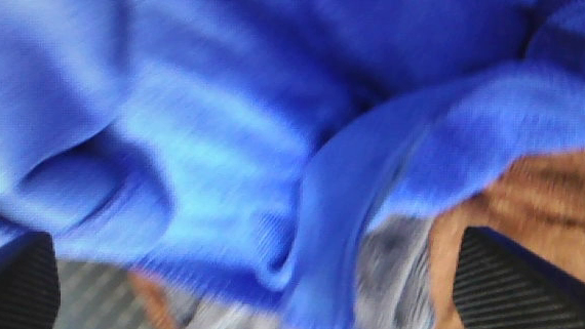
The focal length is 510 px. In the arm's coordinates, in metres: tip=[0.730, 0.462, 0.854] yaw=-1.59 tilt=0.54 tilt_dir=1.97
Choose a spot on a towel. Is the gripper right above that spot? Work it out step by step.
Towel: pixel (239, 83)
Where the gripper would land: (293, 213)
Error right in the image ≈ -0.029 m
Error up in the image ≈ 0.022 m
Image right, in the arm's axes = (cos(yaw), sin(yaw)) = (cos(-1.59), sin(-1.59)) = (-0.019, -1.000)
Image up, in the arm's axes = (-sin(yaw), cos(yaw)) = (1.000, -0.019)
Move = error right × image right + error up × image up = -0.029 × (-0.019, -1.000) + 0.022 × (1.000, -0.019) = (0.023, 0.029) m
Target = tip + move = (0.730, 0.462) + (0.023, 0.029) = (0.753, 0.491) m
Length of the move = √(0.023² + 0.029²) = 0.037 m
Lined up (within 0.02 m)? 0.037 ≥ 0.02, so no
